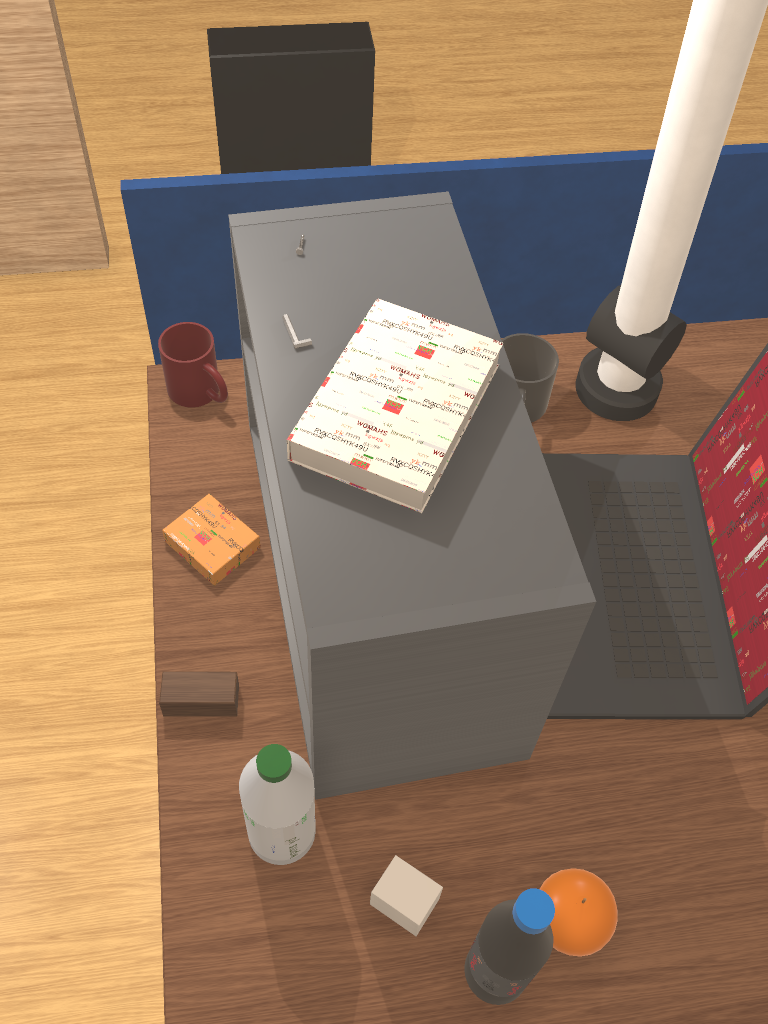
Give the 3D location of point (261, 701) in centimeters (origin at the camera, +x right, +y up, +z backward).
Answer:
(-13.1, -20.3, -115.3)

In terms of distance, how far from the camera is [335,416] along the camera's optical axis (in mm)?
903

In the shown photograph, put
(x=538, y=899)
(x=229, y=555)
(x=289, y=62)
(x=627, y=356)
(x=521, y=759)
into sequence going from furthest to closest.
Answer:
(x=289, y=62), (x=627, y=356), (x=229, y=555), (x=521, y=759), (x=538, y=899)

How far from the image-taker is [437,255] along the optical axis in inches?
41.74

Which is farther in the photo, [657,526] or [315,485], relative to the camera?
[657,526]

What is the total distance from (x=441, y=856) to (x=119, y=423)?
65.08 inches

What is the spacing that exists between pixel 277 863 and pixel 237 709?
0.557 feet

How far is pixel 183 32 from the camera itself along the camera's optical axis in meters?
3.345

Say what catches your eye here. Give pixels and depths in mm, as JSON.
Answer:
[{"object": "book", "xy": [395, 404], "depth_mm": 913}, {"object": "mug", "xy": [191, 375], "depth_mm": 1323}]

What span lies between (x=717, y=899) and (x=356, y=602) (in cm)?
51.6

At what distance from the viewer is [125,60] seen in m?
3.252

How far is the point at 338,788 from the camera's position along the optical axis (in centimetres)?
108.2

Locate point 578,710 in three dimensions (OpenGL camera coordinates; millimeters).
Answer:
(208, -212, -1149)

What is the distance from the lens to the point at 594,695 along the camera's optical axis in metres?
1.160

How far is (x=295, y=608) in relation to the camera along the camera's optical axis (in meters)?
1.015

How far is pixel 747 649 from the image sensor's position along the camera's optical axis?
1.162m

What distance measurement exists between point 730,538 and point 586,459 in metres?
0.207

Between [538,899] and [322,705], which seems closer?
[538,899]
